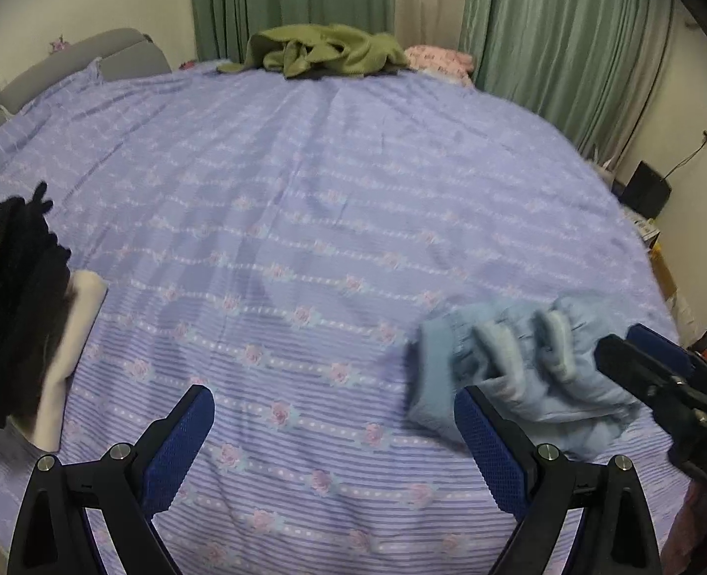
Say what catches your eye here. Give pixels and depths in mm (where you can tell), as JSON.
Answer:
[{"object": "olive-green garment", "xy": [323, 50], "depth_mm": 801}, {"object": "cream garment", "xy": [72, 348], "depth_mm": 238}, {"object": "pants", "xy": [512, 368], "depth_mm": 202}, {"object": "black box", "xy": [645, 195]}]

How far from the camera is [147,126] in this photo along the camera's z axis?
60.3 centimetres

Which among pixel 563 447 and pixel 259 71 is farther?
pixel 259 71

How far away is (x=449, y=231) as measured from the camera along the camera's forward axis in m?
0.406

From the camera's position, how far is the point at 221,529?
0.587 ft

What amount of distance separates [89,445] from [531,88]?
7.814 ft

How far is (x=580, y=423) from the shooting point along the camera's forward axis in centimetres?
22.6

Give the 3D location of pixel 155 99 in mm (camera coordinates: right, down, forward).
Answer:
(-618, -620, 689)

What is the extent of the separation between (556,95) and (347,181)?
6.702 ft

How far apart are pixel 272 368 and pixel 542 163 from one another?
80.1 centimetres

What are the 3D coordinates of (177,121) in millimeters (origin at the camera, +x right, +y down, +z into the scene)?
(-440, -435, 605)

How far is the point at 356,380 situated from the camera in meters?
0.271

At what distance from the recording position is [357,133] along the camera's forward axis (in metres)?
0.548

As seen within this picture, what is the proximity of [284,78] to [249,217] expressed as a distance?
0.803 m

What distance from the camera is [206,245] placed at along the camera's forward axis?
35.0cm

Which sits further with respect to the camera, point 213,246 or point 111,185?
point 111,185

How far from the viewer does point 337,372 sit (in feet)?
0.895

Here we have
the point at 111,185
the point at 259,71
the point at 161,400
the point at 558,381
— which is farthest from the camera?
the point at 259,71
